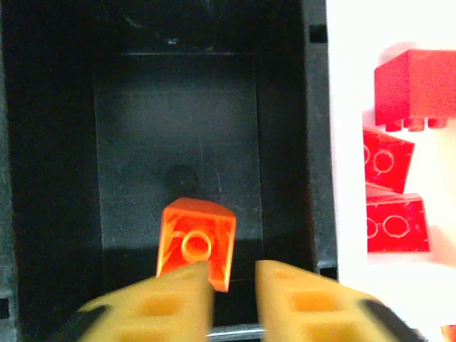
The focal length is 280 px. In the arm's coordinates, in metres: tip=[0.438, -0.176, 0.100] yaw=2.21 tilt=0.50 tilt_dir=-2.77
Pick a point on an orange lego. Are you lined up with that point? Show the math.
Orange lego: pixel (196, 243)
Where the gripper would land: (224, 248)
Offset right in the picture ≈ -0.013 m
Offset up in the picture ≈ 0.003 m
Picture right, in the arm's axes = (cos(yaw), sin(yaw)) = (cos(2.21), sin(2.21)) = (-0.597, 0.803)
Picture up, in the arm's axes = (-sin(yaw), cos(yaw)) = (-0.803, -0.597)
Move = offset right × picture right + offset up × picture up = -0.013 × (-0.597, 0.803) + 0.003 × (-0.803, -0.597) = (0.005, -0.012) m
Goal = tip + move = (0.438, -0.176) + (0.005, -0.012) = (0.443, -0.188) m
Distance to move = √(0.005² + (-0.012)²) = 0.013 m
Lined up (within 0.02 m)? 0.013 < 0.02, so yes
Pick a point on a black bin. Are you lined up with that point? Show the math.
Black bin: pixel (178, 114)
Where the gripper would land: (224, 248)
Offset right in the picture ≈ -0.022 m
Offset up in the picture ≈ 0.071 m
Picture right, in the arm's axes = (cos(yaw), sin(yaw)) = (cos(2.21), sin(2.21)) = (-0.597, 0.803)
Picture up, in the arm's axes = (-sin(yaw), cos(yaw)) = (-0.803, -0.597)
Move = offset right × picture right + offset up × picture up = -0.022 × (-0.597, 0.803) + 0.071 × (-0.803, -0.597) = (-0.044, -0.060) m
Goal = tip + move = (0.438, -0.176) + (-0.044, -0.060) = (0.394, -0.236) m
Distance to move = √((-0.044)² + (-0.060)²) = 0.074 m
Lined up (within 0.02 m)? 0.074 ≥ 0.02, so no
